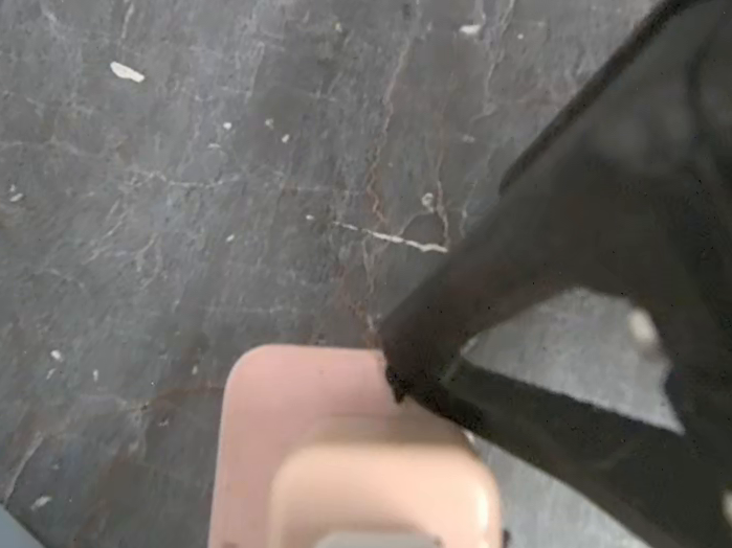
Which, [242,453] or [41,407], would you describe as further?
[41,407]

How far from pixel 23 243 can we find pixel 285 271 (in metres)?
0.061

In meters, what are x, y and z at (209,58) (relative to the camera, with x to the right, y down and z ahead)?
(-0.037, -0.049, 0.165)

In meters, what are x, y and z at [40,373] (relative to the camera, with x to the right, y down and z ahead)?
(-0.071, 0.020, 0.159)

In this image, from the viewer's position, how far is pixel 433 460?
3.15 inches

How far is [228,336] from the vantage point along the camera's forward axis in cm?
15.7

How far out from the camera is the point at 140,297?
159 mm

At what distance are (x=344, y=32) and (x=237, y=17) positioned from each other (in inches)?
1.04

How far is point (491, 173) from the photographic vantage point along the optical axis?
0.518 ft

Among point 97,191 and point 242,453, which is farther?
point 97,191

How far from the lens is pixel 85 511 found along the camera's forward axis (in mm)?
155

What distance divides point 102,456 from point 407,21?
0.373 ft

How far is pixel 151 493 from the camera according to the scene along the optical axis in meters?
0.154

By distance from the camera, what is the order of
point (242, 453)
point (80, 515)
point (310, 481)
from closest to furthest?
1. point (310, 481)
2. point (242, 453)
3. point (80, 515)

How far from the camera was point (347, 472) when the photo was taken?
80 millimetres

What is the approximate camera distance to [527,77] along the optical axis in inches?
6.30

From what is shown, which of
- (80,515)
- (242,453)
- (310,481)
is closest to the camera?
(310,481)

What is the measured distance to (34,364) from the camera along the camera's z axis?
6.26 inches

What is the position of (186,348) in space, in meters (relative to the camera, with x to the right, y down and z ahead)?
(-0.039, 0.015, 0.157)

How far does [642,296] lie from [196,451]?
0.117 metres

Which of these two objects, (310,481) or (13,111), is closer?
(310,481)

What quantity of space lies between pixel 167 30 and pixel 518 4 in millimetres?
85
